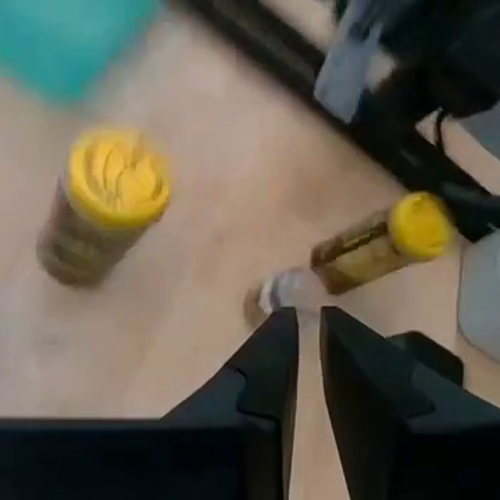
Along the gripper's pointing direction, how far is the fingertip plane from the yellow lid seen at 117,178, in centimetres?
11.1 centimetres.
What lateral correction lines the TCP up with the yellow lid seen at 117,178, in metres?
Best guess: 0.078 metres to the left.
